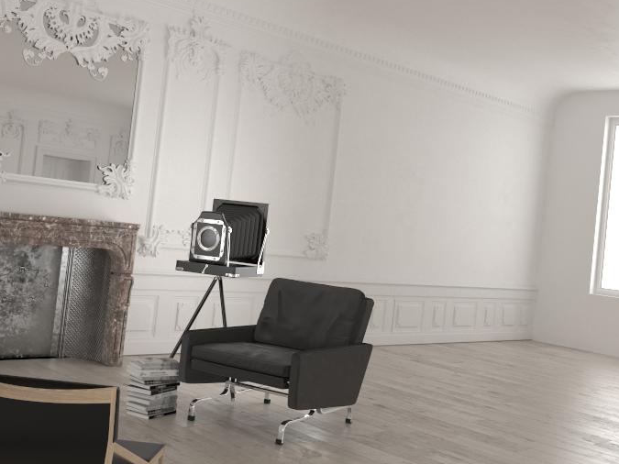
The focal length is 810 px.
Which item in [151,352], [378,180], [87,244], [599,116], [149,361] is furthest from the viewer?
[599,116]

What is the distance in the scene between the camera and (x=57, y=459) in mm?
2872

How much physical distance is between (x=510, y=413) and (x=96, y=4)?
16.5 feet

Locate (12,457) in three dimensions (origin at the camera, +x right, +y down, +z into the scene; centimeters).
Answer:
(-102, 77, 288)

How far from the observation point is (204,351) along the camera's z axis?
5.43 meters

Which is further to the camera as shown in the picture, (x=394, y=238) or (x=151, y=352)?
(x=394, y=238)

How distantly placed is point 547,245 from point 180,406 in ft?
25.9

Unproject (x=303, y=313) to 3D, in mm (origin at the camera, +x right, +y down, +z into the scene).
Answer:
(-37, 590, 5944)

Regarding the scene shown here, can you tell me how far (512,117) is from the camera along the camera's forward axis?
458 inches

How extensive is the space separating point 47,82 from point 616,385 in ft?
21.5

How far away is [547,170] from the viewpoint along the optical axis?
12347mm

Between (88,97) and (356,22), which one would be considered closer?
(88,97)

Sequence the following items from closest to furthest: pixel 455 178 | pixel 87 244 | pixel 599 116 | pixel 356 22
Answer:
pixel 87 244
pixel 356 22
pixel 455 178
pixel 599 116

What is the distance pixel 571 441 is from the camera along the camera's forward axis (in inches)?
234

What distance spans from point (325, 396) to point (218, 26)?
14.1 feet

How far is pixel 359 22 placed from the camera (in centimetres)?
912

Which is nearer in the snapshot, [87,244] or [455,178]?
[87,244]

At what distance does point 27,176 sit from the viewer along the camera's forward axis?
694 centimetres

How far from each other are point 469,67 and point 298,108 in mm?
2965

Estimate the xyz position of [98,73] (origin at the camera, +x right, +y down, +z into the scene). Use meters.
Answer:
(-1.88, -1.42, 7.30)

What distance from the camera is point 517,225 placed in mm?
11909

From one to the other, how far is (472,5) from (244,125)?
2665 millimetres

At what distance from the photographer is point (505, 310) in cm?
1182
